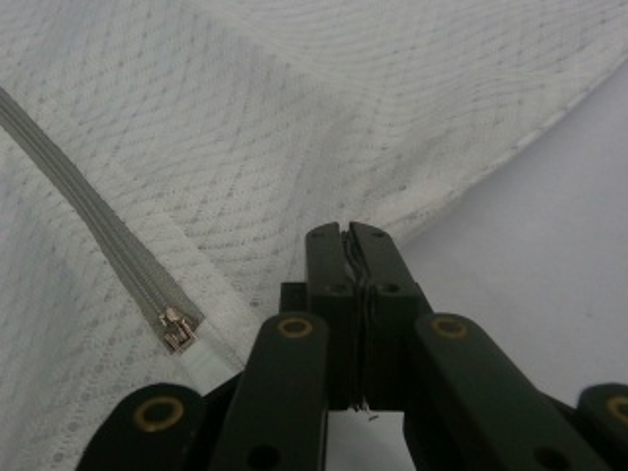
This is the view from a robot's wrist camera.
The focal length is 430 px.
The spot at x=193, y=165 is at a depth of 6 in.
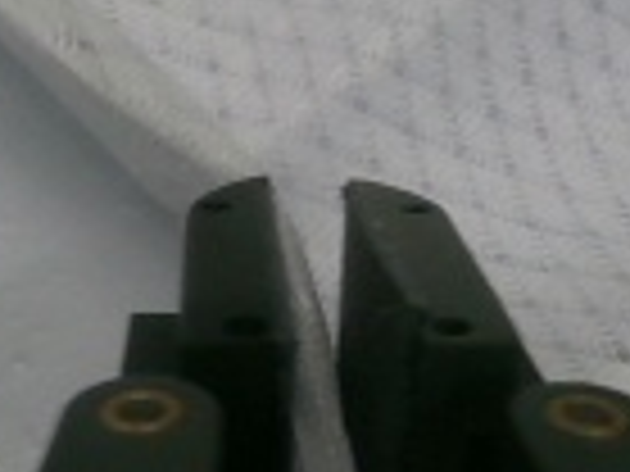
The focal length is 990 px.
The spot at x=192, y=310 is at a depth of 3 in.
